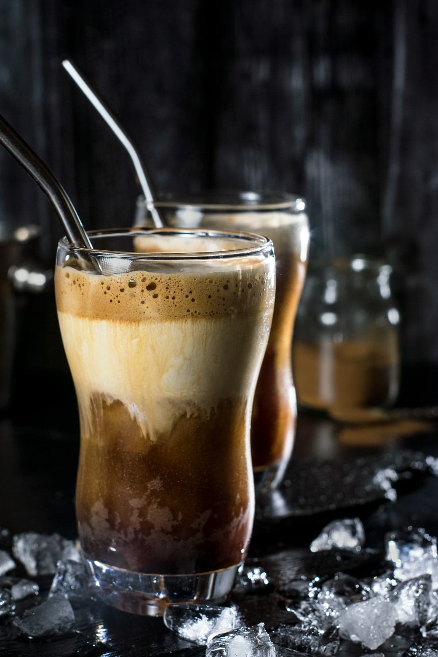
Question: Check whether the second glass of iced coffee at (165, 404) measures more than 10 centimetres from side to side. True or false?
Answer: false

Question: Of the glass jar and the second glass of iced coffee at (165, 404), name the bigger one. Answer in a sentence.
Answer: When the glass jar is compared to the second glass of iced coffee at (165, 404), the one with the greater longest dimension is the second glass of iced coffee.

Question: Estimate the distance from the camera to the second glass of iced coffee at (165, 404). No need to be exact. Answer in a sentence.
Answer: From the lens, the second glass of iced coffee at (165, 404) is about 49 centimetres away.

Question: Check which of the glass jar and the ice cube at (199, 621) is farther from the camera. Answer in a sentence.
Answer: As for the glass jar and the ice cube at (199, 621), the farther away is the glass jar.

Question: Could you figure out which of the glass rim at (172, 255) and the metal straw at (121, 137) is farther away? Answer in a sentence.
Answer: Of the glass rim at (172, 255) and the metal straw at (121, 137), the one farther from the camera is the metal straw.

